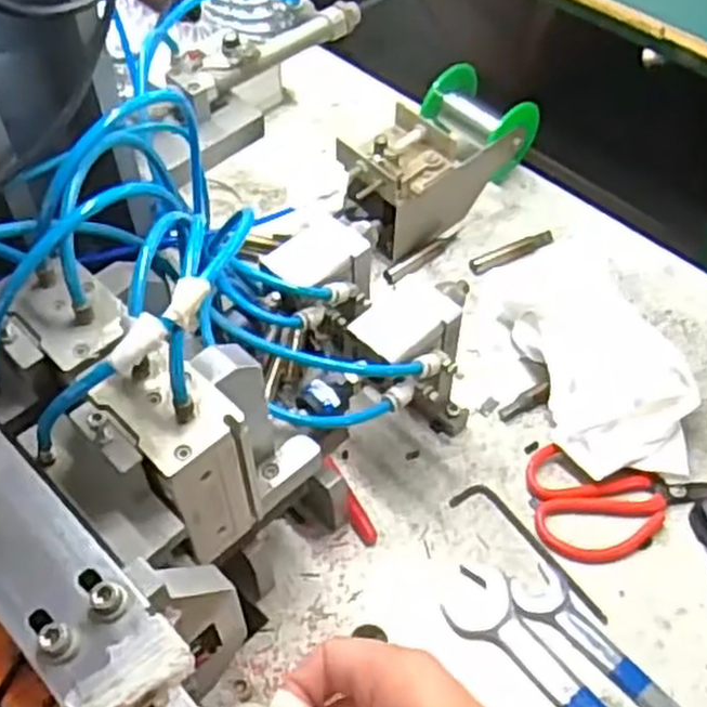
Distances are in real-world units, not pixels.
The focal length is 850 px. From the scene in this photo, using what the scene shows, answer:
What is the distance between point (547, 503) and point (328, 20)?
37.9 centimetres

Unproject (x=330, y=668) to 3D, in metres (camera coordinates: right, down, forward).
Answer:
(-0.009, 0.126, 0.344)

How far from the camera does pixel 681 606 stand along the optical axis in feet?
1.65

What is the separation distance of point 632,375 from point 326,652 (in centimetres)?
30.0

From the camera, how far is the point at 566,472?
55.8cm

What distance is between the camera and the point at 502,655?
485 millimetres

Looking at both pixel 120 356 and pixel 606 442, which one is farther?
pixel 606 442

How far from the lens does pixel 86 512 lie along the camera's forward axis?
0.36 m

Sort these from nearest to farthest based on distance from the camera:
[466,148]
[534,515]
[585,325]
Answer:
[534,515] → [585,325] → [466,148]

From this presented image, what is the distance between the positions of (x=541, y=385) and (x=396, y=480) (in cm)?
12.0

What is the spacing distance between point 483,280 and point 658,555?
22.9cm

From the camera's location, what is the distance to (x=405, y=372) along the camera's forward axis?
19.25 inches

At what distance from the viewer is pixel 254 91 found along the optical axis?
0.75m

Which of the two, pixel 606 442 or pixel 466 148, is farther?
pixel 466 148

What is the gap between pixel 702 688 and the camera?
474 mm

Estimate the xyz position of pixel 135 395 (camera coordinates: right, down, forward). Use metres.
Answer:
(-0.095, 0.018, 0.370)

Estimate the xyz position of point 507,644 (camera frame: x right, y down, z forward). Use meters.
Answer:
(0.087, 0.165, 0.488)

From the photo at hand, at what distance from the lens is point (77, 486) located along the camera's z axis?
376mm

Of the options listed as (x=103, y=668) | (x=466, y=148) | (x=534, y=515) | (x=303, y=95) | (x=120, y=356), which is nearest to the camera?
(x=103, y=668)

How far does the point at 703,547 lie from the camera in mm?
519

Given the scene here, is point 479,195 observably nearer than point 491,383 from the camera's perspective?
No

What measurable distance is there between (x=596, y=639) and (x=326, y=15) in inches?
18.23

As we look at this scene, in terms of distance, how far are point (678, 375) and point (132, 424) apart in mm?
353
